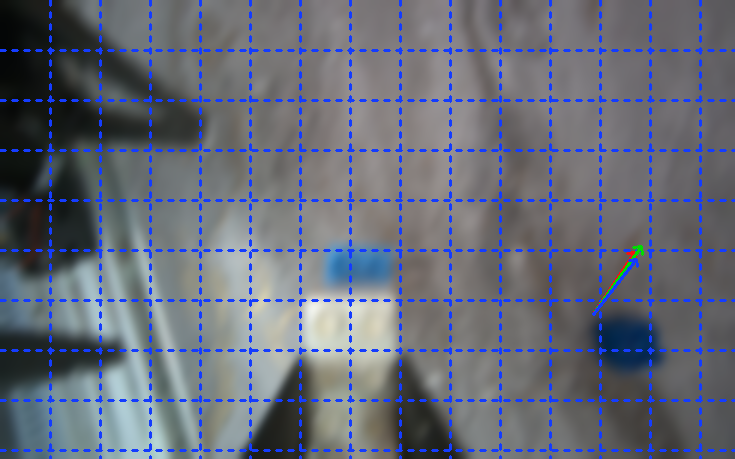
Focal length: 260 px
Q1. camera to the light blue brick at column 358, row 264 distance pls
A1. About 0.109 meters.

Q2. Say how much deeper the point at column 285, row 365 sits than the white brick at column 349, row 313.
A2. Just about 0.145 meters.

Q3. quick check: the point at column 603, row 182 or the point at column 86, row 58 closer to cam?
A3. The point at column 86, row 58 is nearer.

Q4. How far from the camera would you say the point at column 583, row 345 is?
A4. Approximately 0.226 meters.

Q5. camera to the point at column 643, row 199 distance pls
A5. 0.231 meters, roughly.

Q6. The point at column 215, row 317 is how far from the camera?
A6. Close to 0.240 meters.

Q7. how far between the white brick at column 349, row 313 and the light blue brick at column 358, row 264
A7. About 0.024 meters, straight-line.

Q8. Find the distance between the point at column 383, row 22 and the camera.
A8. 0.249 meters or so.

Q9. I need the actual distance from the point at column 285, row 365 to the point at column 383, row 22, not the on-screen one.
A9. That's roughly 0.317 meters.

